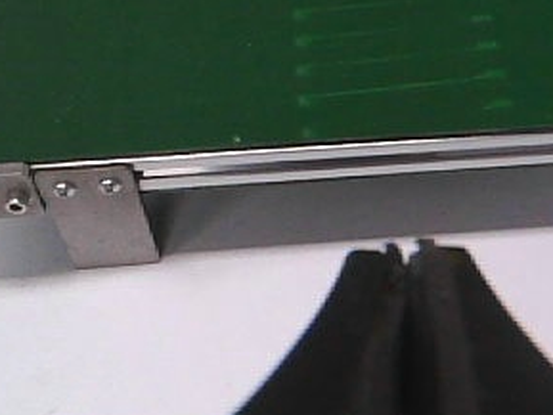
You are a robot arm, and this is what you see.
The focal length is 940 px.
Say how far the spot at pixel column 421, row 33 is from the spot at pixel column 465, row 129. Measure in mm. 50 millimetres
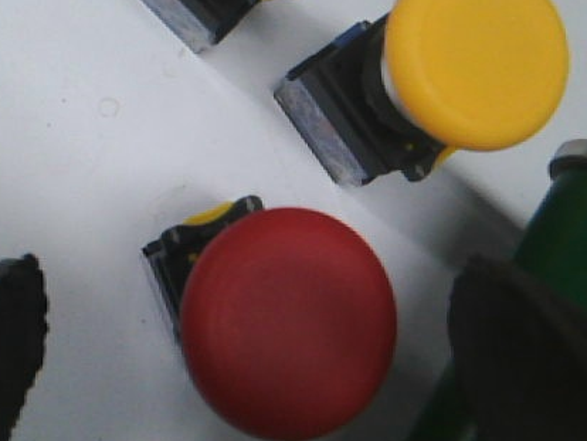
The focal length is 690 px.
Say how far the spot at pixel column 261, row 339 is from the spot at pixel column 91, row 349. Measure in mm. 81 millimetres
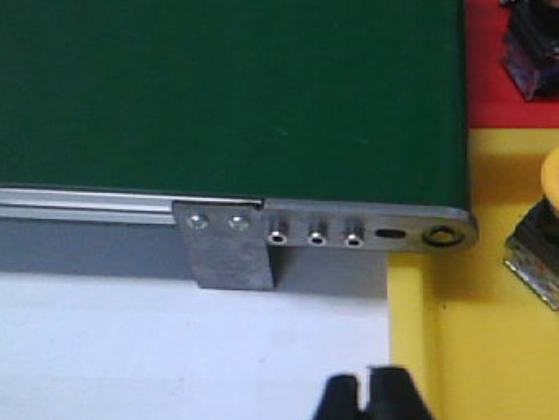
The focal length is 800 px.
Say how far the spot at pixel column 313, row 211 is from the spot at pixel column 255, row 271. Measure in mm. 58 millimetres
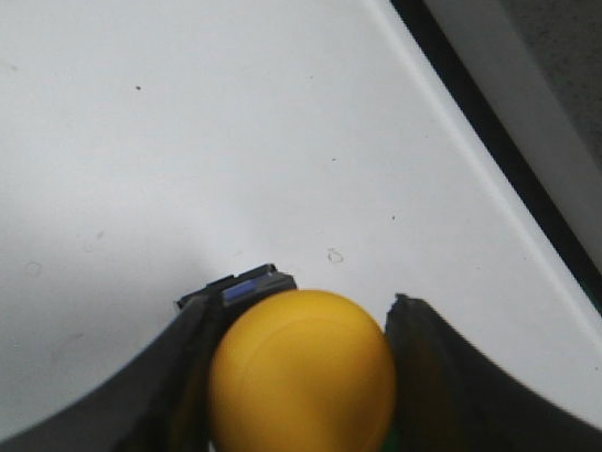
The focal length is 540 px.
Say how far the spot at pixel column 2, row 266 is from the spot at pixel column 76, row 12. Measure in mm. 99 millimetres
